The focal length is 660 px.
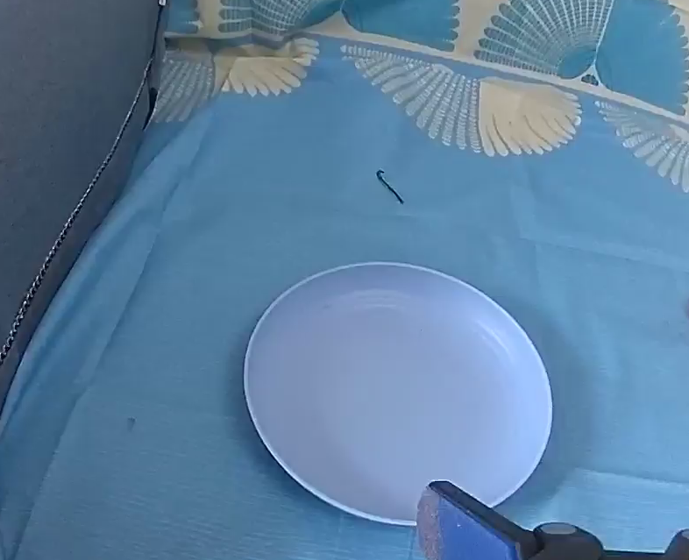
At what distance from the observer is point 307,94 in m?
0.624

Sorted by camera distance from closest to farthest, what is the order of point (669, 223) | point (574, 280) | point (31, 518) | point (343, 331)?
point (31, 518) → point (343, 331) → point (574, 280) → point (669, 223)

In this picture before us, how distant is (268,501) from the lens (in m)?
0.352

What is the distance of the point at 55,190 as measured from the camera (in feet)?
1.370

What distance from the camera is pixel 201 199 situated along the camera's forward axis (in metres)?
0.516

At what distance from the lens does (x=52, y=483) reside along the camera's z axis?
337 mm

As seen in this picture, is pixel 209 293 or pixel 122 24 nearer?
pixel 209 293

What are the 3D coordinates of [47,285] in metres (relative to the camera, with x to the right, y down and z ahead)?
(-0.200, 0.002, 0.410)

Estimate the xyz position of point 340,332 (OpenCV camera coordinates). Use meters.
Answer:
(-0.002, 0.035, 0.434)

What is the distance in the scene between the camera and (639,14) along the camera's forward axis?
0.650 metres

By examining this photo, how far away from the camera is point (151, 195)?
0.502m

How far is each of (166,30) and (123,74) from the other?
5.54 inches

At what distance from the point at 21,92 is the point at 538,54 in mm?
541

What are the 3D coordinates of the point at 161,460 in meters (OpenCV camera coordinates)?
(-0.105, 0.106, 0.361)

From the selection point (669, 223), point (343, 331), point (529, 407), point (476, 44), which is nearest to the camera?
point (529, 407)

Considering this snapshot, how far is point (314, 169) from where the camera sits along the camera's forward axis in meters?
0.557

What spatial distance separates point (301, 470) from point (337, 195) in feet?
0.834

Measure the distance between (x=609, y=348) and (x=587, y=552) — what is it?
1.340 ft

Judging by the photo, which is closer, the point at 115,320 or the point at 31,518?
the point at 31,518

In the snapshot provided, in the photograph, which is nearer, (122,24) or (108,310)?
(108,310)

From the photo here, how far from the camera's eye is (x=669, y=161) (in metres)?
0.646

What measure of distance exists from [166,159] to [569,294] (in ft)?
1.137

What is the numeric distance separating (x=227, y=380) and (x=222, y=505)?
0.282ft
